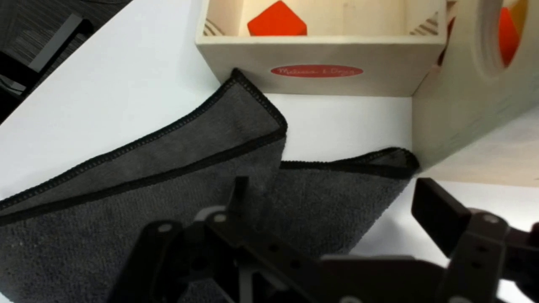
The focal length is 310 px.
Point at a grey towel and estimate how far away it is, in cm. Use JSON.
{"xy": [174, 198], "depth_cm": 19.8}
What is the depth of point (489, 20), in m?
0.12
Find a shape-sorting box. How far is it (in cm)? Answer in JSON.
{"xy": [459, 122], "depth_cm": 13.5}
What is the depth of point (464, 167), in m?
0.16
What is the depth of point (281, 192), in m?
0.19
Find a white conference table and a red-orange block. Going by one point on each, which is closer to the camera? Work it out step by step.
White conference table: pixel (126, 97), depth ≈ 24.1 cm
Red-orange block: pixel (278, 21), depth ≈ 20.1 cm
Depths: 20.1 < 24.1
Closer: red-orange block
